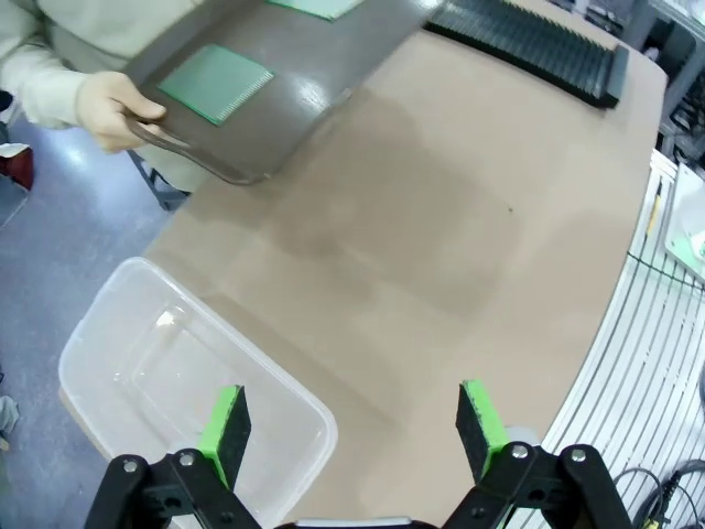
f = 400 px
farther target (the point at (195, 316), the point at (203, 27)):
the point at (195, 316)
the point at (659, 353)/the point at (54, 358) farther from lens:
the point at (54, 358)
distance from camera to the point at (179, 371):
48cm
